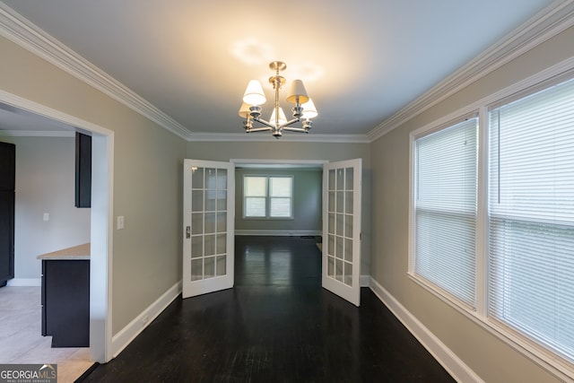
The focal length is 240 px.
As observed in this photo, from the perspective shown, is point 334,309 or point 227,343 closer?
point 227,343

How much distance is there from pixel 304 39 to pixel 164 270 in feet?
10.5

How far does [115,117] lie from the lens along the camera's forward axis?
7.54ft

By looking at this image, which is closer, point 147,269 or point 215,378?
point 215,378

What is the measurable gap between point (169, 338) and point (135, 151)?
2030mm

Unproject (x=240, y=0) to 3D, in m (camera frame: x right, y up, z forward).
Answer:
(-0.23, 0.96, 1.21)

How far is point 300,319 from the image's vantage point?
2939 mm

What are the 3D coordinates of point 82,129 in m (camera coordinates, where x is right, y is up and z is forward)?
(-1.68, 0.51, 1.98)

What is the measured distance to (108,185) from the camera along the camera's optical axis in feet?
7.13

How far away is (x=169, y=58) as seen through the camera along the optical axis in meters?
1.76

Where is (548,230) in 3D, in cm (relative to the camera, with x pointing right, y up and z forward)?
(153, -23, 141)

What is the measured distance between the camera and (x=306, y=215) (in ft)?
28.8

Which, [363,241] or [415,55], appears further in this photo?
[363,241]

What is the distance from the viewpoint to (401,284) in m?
2.97

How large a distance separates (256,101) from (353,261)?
2.60 m

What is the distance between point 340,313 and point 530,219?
7.49 ft

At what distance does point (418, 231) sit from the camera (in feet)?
8.82

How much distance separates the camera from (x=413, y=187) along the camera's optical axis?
2760mm

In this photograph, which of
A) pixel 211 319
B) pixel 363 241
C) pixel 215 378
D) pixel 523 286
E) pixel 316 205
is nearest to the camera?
pixel 523 286

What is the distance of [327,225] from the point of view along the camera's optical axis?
12.8 ft

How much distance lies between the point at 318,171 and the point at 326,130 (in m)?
5.00

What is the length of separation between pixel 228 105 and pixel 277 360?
8.62 feet

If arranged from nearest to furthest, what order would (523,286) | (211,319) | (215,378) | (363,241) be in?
(523,286) < (215,378) < (211,319) < (363,241)
